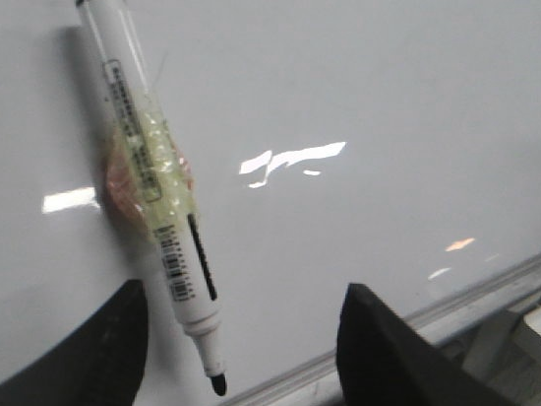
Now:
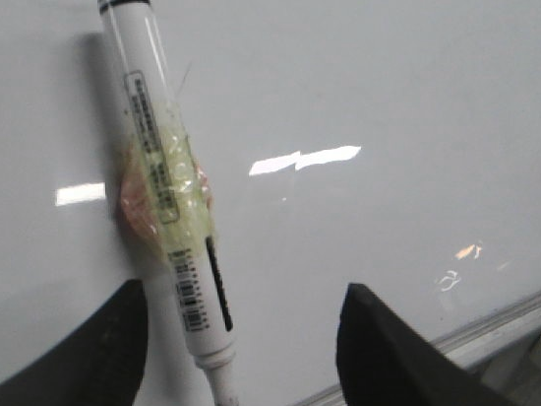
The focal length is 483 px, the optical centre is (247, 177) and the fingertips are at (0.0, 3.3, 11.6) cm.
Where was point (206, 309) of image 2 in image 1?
[191, 280]
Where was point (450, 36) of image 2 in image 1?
[417, 28]
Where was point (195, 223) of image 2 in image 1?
[176, 201]
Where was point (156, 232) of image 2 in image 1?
[142, 211]
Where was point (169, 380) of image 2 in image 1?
[160, 350]
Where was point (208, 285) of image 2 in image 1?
[192, 257]
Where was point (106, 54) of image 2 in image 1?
[85, 46]
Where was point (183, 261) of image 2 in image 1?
[167, 236]
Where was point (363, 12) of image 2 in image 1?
[334, 6]
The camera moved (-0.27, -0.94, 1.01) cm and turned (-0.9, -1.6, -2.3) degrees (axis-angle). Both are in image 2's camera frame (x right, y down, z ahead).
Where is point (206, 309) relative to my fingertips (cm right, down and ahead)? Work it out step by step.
In image 1: (191, 280)
Lens distortion: small
Without the rotation = (191, 280) rotated by (0.9, 1.6, 2.3) degrees = (201, 270)
Parallax in y = 270 - 309 = -39 px
Pixels from centre = 270 - 177 = 93 px
Depth = (focal length * move down - pixels from centre * move ahead) / parallax = (483 * (-0.94) - 93 * 1.01) / (-39) = (-454.02 - 93.93) / (-39) = -547.95 / (-39) = 14.1 cm
Right of the camera = (x - centre x) * depth / focal length = (206 - 247) * 14.1 / 483 = -1.2 cm
Down from the camera = (y - centre y) * depth / focal length = (309 - 177) * 14.1 / 483 = 3.9 cm
Offset = (right, down, depth) - fingertips = (-1.2, 3.9, 14.1) - (0.0, 3.3, 11.6) = (-1.2, 0.6, 2.5) cm
If I closed now, would that point be between the fingertips? no
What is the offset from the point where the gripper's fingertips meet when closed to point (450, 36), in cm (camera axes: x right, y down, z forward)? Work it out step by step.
In image 1: (417, 28)
Lens distortion: small, but there's too little parallax to triangulate reliably
Depth by eye ~ 25.2 cm
Right of the camera ~ 10.4 cm
Down from the camera ~ -7.2 cm
Offset = (right, down, depth) - fingertips = (10.4, -7.2, 25.2) - (0.0, 3.3, 11.6) = (10.4, -10.5, 13.6) cm
If I closed now, would that point be between the fingertips? no
